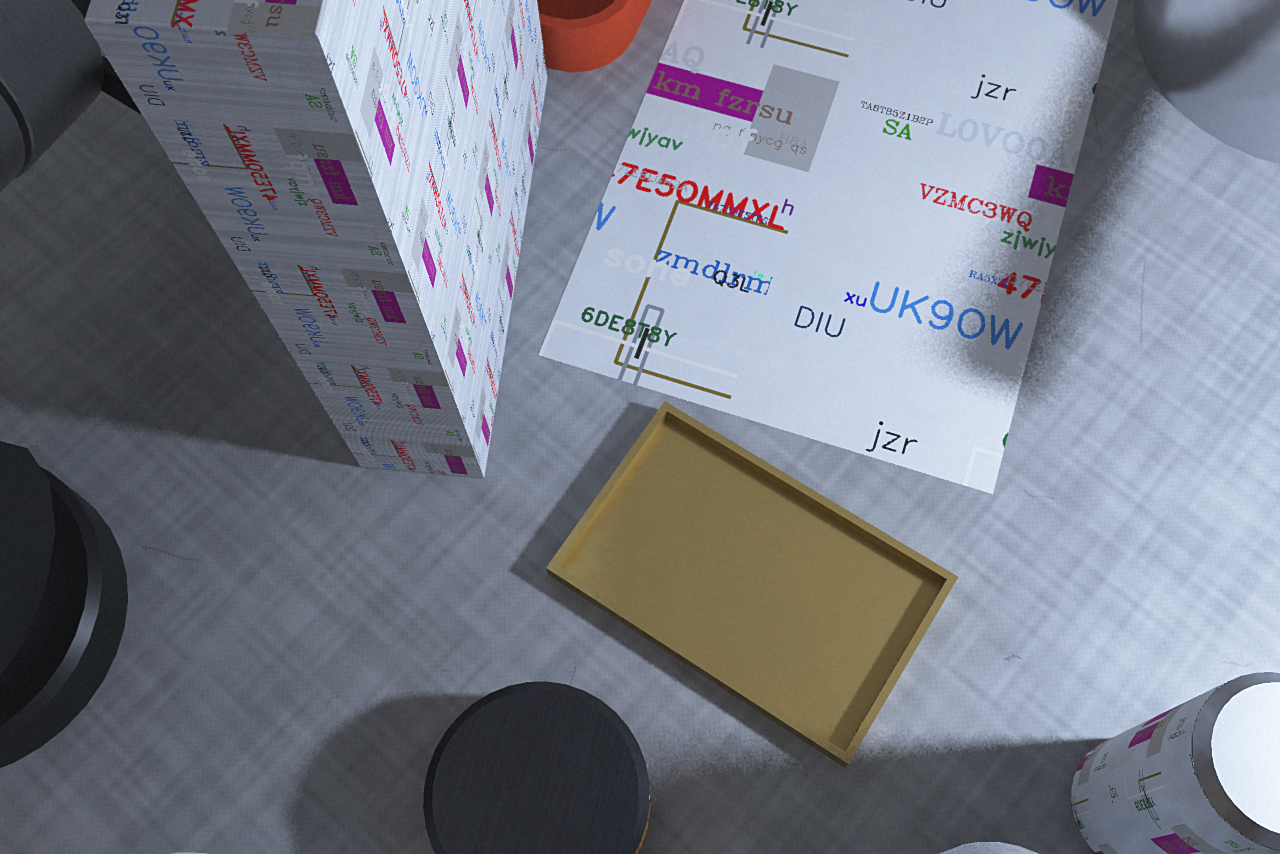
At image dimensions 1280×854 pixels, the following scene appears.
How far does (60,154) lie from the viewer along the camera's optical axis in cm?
63.2

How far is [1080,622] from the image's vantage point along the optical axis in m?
0.54

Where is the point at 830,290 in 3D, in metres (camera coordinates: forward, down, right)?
(0.596, -0.063, 0.088)

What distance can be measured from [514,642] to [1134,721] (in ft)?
0.83

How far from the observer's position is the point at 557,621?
1.768ft

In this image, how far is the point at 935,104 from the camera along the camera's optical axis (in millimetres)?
634

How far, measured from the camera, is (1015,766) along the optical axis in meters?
0.51

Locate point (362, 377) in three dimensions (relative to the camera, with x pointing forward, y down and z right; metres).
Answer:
(0.473, -0.018, -0.102)

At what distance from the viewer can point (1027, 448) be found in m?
0.56

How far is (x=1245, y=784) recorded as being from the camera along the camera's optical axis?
0.38m

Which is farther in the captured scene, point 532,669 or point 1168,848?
point 532,669

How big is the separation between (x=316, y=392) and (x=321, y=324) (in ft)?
0.21

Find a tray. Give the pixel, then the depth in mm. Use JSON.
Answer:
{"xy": [754, 581], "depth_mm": 541}

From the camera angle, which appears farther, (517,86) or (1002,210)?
(1002,210)

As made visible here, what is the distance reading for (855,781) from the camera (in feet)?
1.68

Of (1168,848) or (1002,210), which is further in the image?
(1002,210)

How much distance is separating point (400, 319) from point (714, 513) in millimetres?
185

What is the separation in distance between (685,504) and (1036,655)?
6.21 inches
